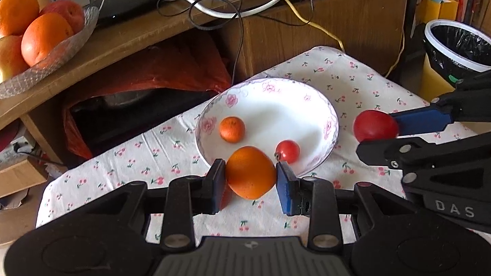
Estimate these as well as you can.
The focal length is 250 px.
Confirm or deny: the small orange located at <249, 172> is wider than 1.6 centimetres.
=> yes
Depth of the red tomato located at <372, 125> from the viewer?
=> approximately 15.8 centimetres
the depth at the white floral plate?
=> approximately 37.2 centimetres
